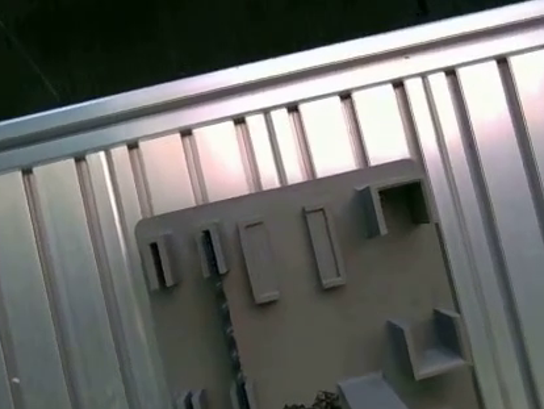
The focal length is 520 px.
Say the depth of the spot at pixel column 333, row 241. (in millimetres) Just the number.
356

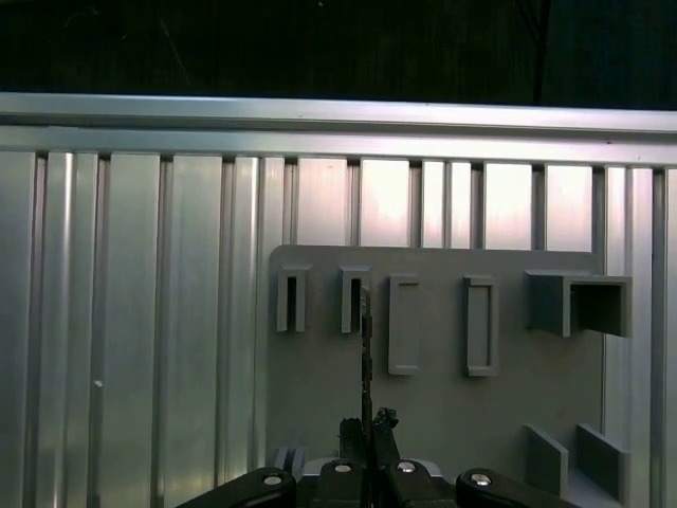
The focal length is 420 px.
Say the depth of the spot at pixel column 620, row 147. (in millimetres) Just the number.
268

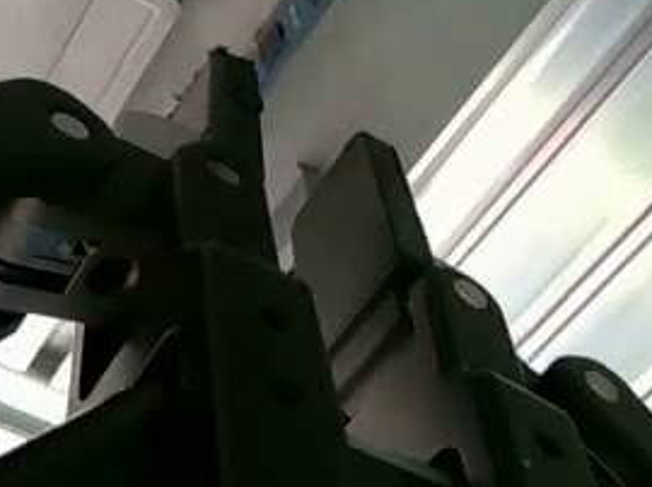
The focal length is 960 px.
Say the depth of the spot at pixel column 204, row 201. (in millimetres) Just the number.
112

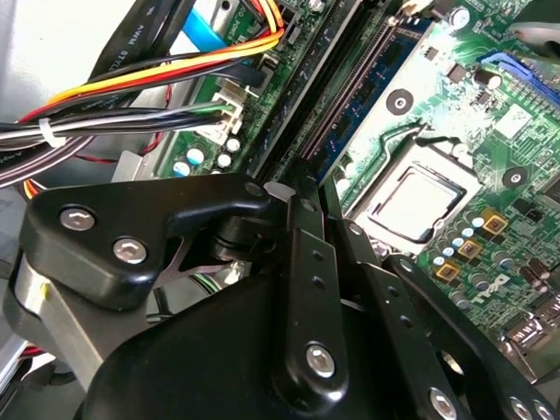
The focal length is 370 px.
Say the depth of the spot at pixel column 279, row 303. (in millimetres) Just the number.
81

